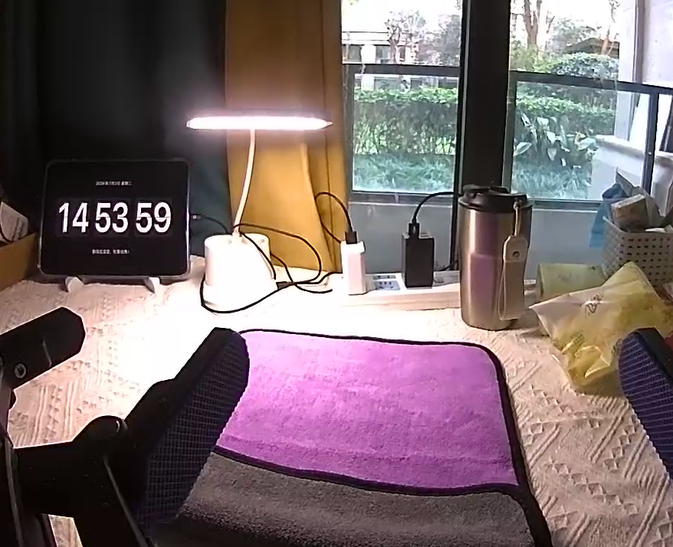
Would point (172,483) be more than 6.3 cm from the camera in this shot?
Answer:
Yes.
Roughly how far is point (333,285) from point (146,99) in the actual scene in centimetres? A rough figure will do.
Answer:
40 cm.
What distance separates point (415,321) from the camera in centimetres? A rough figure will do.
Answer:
58 cm.
